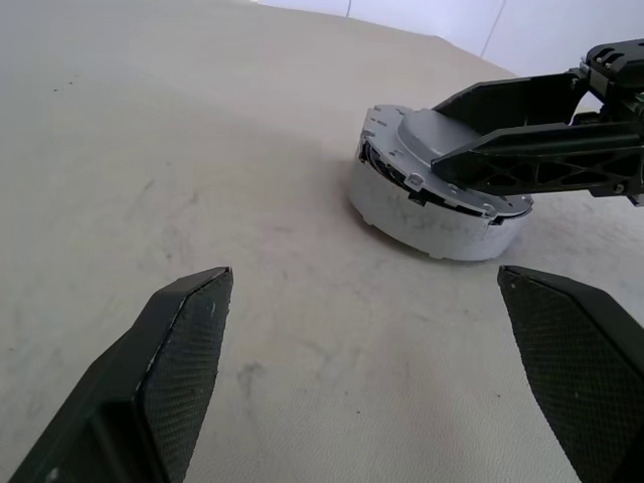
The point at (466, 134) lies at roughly twenty centimetres from the camera.
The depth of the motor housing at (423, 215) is seventeen centimetres.
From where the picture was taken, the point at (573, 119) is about nineteen centimetres away.
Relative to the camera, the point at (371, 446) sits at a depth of eleven centimetres.
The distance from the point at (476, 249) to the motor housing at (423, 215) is three centimetres.
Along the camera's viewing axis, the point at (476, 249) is eighteen centimetres out.
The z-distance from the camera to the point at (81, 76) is twenty-six centimetres.
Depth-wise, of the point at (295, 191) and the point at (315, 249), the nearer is the point at (315, 249).
